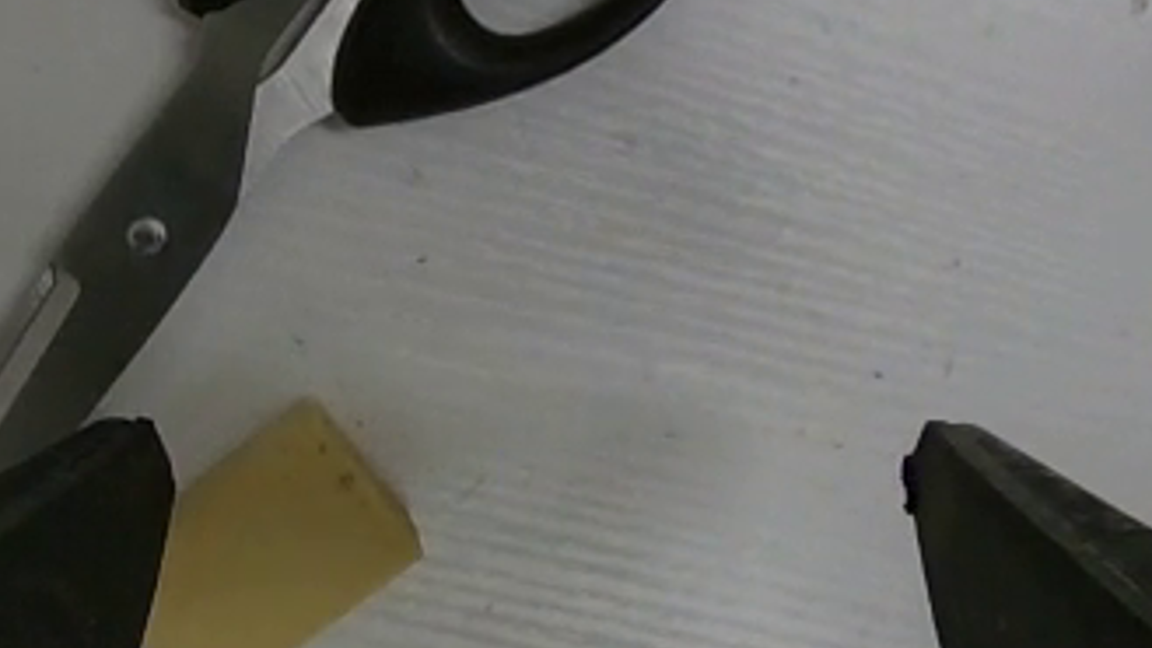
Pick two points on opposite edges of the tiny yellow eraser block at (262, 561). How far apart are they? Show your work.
Real span: about 2.3 cm
Endpoints: (200, 479), (316, 633)
Span in pixels = sqrt((316 - 200)^2 + (633 - 479)^2) = 193 px
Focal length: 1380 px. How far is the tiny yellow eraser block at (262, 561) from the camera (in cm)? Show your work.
Distance from the camera = focal length * real span / span in pixels = 1380 * 2.3 / 193 = 16.4 cm
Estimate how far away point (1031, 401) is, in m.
0.194
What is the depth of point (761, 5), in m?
0.172
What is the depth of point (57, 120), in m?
0.155
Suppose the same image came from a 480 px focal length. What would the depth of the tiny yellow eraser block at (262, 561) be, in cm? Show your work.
Distance from the camera = focal length * real span / span in pixels = 480 * 2.3 / 193 = 5.7 cm
